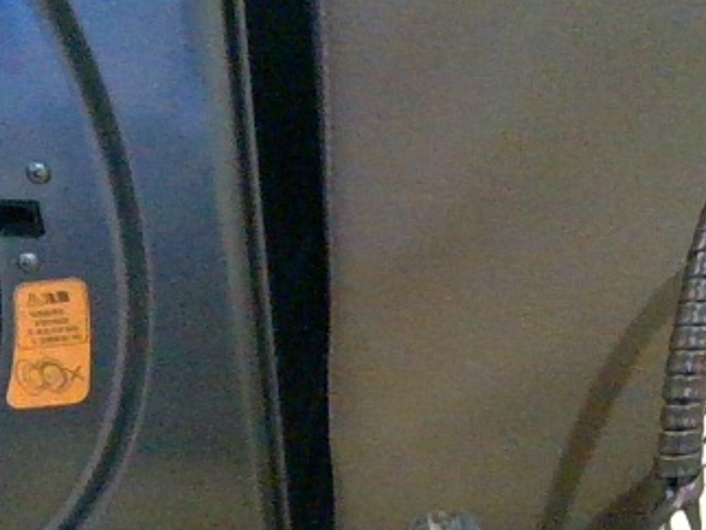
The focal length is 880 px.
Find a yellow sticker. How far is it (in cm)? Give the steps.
Position in the image: (51, 371)
Edge pixels: (16, 343), (90, 343)
Span in pixels = 90 − 16 = 74 px
Actual span ≈ 3.3 cm
Distance = focal length × actual span / span in pixels = 880 × 3.3 / 74 = 39.2 cm
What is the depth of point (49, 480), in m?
0.406
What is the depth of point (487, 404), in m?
0.391
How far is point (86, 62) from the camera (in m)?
0.304
